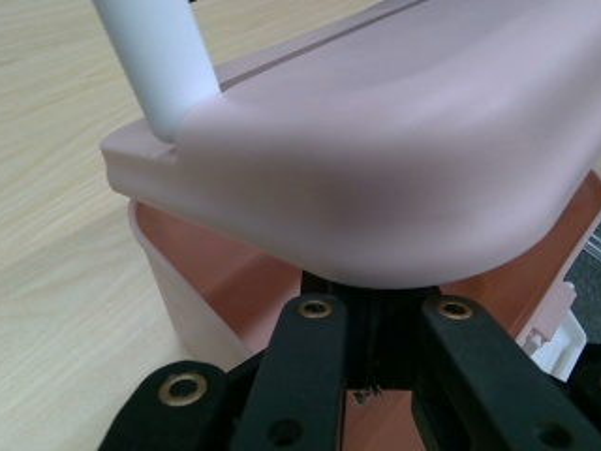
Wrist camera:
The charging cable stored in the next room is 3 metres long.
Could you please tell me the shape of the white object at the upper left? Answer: It is shaped like a smooth, straight cylinder.
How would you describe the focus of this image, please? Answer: Slightly soft and a little grainy
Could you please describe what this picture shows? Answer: A black gripper reaches toward a pale pink plastic container with its lid raised, standing on a light wood-grain surface.
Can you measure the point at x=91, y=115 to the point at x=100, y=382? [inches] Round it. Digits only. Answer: 9
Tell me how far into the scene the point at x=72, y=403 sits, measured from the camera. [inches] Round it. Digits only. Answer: 9
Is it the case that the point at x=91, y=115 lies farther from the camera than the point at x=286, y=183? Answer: Yes
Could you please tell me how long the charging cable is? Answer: 3 metres
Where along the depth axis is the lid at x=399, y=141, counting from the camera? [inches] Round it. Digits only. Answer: 3
